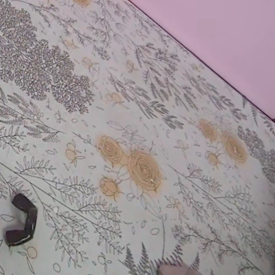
Estimate the real-world distance between the black wing nut seen at (20, 235) and the point at (210, 219). Answer in mm. No need to be exact. Digits only.
234
Estimate the camera's range to the black wing nut seen at (20, 235). Answer in mm. No need to be exact. Digits only.
276
Please tell me the depth of the point at (190, 156) as seen from the camera. Answer in mm. No need to be exact. Digits only.
486
How far is the point at (210, 219) from me, looking through this camera (mm)? No need to be exact. Digits only.
458
How far away from the viewer does the point at (50, 109) sit (mm)? No need to be exact. Digits only.
365
What distance is there between the point at (50, 109) and the point at (100, 80) (mm)? No need to be exact. Digits only.
89
Estimate depth: the point at (9, 241). Answer in mm. No need to be exact. Digits only.
272
